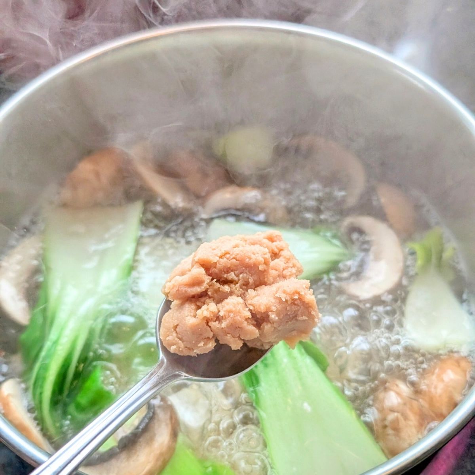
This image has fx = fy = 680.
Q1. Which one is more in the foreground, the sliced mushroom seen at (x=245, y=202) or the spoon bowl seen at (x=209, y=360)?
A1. spoon bowl

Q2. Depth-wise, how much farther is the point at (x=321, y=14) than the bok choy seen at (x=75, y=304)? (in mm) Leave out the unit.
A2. 48

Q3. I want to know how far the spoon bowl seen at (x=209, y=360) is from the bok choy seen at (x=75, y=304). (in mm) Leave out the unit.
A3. 68

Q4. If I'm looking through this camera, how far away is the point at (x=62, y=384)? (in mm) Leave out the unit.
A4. 257

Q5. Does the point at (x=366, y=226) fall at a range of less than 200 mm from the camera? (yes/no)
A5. No

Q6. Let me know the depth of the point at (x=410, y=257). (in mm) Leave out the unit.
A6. 289

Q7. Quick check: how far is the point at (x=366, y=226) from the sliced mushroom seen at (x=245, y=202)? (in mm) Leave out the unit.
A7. 55

